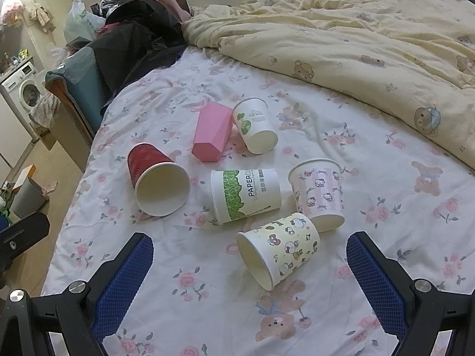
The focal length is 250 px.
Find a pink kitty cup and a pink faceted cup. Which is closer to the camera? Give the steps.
Pink kitty cup: pixel (318, 194), depth ≈ 27.1 cm
Pink faceted cup: pixel (211, 135), depth ≈ 40.3 cm
Compare the depths: 27.1 < 40.3
Closer: pink kitty cup
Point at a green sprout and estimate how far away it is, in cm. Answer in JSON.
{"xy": [254, 125], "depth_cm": 39.4}
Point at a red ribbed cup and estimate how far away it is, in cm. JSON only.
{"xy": [155, 180], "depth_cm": 33.4}
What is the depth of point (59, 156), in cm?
155.7
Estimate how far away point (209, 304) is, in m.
0.254
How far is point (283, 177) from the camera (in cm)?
37.3
